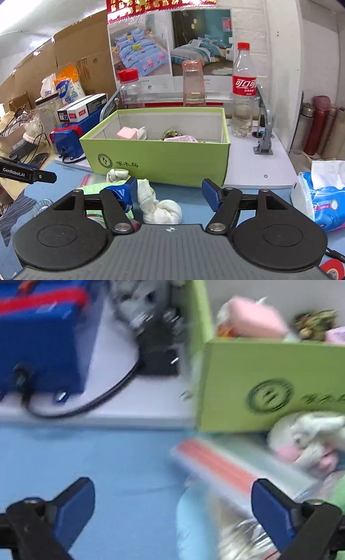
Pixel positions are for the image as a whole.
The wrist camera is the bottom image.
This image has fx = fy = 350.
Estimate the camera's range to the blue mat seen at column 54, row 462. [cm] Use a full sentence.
The z-distance from the camera to the blue mat seen at column 54, row 462 is 27.0 centimetres.
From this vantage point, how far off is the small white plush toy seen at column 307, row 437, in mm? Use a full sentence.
The camera sees the small white plush toy seen at column 307, row 437 at a depth of 250 millimetres.
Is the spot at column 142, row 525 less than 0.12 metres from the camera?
No
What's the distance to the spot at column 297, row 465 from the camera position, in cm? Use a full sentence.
The camera is separated from the spot at column 297, row 465 by 25.5 centimetres.
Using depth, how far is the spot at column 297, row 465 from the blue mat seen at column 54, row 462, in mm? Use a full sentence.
The blue mat seen at column 54, row 462 lies at a distance from the spot at column 297, row 465 of about 191 millimetres.
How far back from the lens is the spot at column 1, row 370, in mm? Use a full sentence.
From the lens, the spot at column 1, row 370 is about 272 millimetres away.
